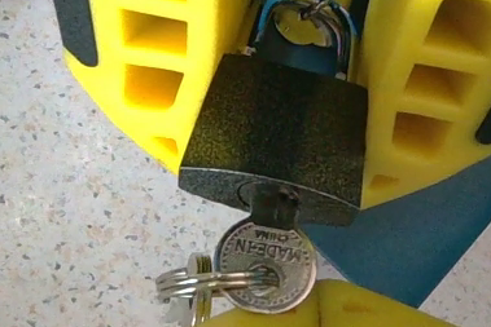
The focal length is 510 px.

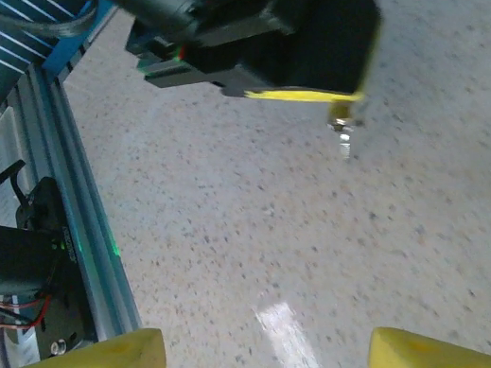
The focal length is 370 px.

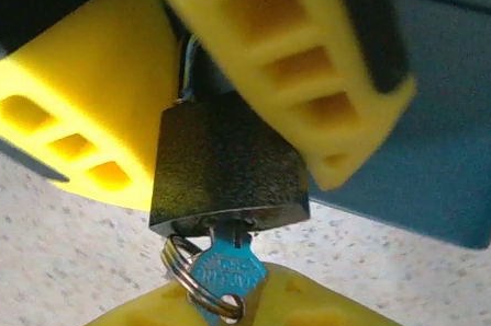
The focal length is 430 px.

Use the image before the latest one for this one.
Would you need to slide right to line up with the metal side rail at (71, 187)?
No
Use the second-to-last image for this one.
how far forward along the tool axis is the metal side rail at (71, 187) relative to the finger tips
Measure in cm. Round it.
29 centimetres
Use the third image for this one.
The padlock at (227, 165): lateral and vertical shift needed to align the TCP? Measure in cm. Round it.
Left 0 centimetres, up 3 centimetres
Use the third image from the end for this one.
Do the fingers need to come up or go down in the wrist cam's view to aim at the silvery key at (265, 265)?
Up
